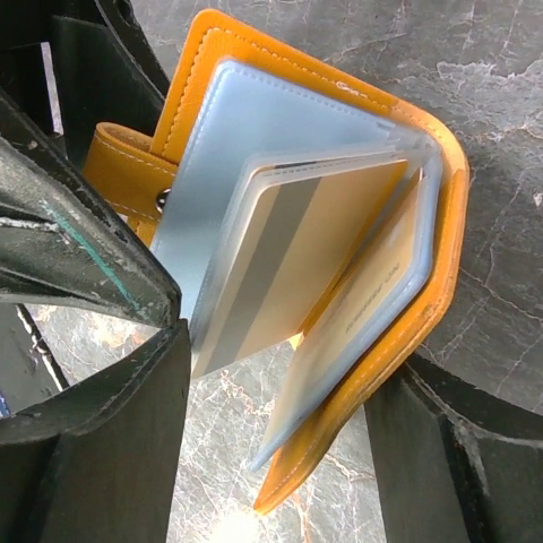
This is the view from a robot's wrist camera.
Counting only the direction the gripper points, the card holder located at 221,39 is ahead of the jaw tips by 47 mm.
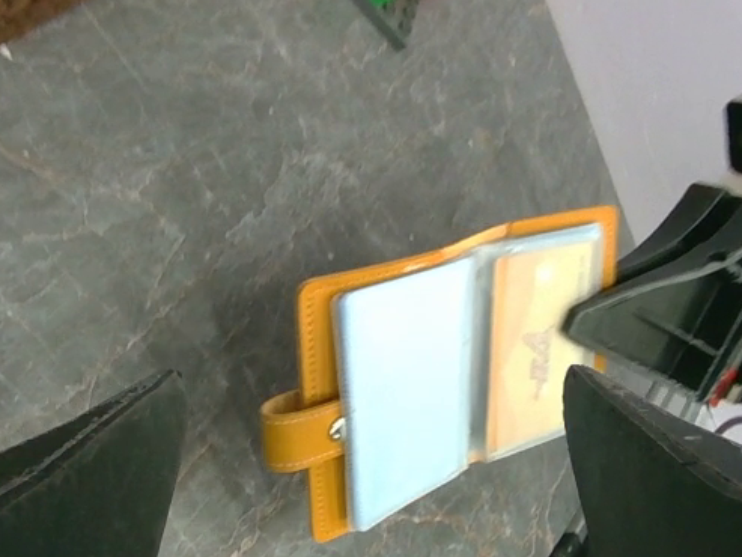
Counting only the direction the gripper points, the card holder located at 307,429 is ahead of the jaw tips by 21 mm.
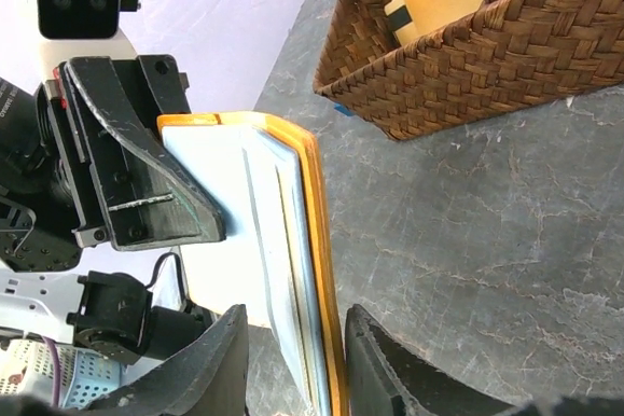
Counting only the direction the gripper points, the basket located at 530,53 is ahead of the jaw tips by 128 mm.
